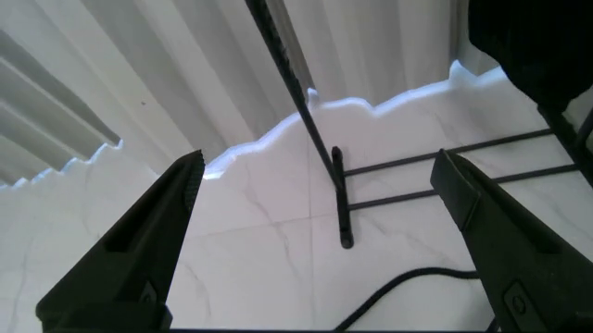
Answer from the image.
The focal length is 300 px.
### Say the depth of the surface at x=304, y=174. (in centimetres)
About 113.6 centimetres

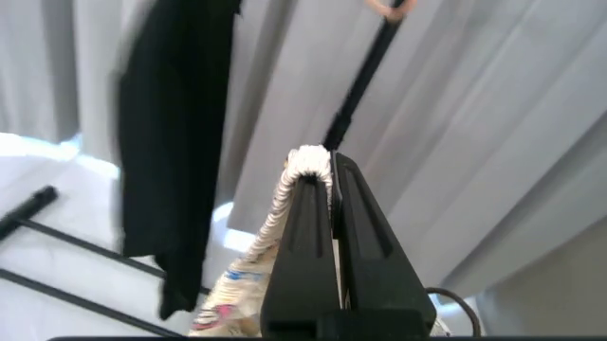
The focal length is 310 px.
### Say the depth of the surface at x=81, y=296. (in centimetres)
About 76.9 centimetres

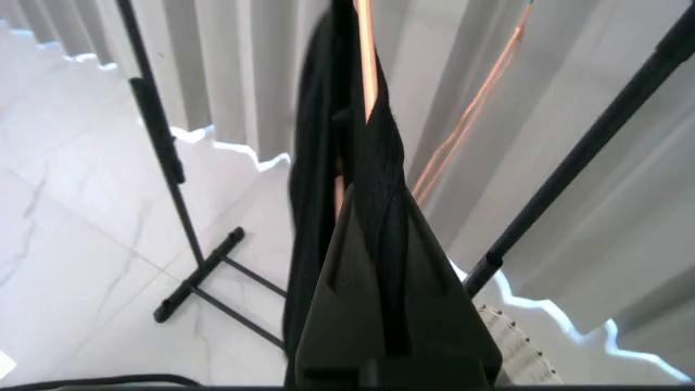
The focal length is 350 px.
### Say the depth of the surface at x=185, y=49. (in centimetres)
About 127.5 centimetres

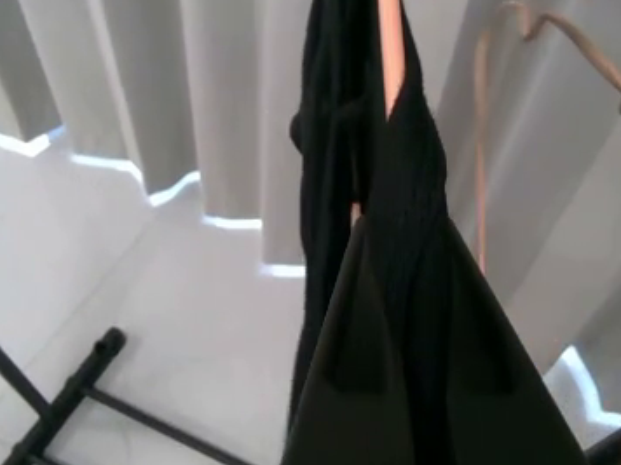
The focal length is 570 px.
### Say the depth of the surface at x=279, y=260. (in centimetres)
About 126.7 centimetres

